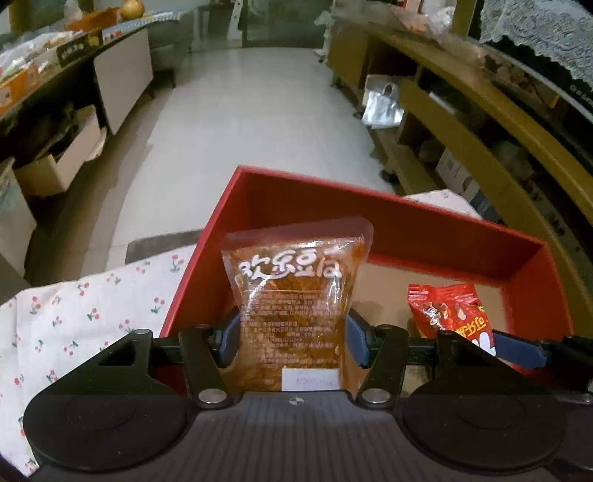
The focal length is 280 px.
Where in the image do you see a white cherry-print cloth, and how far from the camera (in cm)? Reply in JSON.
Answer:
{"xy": [74, 319], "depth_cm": 16.9}

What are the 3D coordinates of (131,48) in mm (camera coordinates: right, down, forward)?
(-595, -729, 669)

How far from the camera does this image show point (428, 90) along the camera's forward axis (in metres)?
0.487

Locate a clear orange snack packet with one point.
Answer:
(297, 293)

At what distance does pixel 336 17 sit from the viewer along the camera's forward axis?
0.918 metres

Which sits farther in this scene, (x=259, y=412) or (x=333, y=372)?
(x=333, y=372)

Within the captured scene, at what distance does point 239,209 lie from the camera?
0.192 meters

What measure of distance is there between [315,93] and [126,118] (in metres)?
0.856

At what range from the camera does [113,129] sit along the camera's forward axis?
0.655 m

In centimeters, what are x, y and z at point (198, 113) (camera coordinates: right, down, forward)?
(-38.4, -53.9, 95.4)

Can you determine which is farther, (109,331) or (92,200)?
(92,200)

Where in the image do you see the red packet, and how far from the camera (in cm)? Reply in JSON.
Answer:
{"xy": [450, 312], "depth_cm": 16.4}

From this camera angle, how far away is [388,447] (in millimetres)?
42

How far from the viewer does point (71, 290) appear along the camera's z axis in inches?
7.20

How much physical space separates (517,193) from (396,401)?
1.268 ft

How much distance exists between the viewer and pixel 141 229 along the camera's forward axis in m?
0.591

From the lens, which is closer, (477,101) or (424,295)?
(424,295)

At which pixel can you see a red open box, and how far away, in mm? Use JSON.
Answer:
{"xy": [389, 219], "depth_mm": 201}

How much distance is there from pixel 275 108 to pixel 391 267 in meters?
0.976

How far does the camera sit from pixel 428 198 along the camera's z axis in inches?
11.86

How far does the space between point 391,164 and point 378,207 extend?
1.784 ft
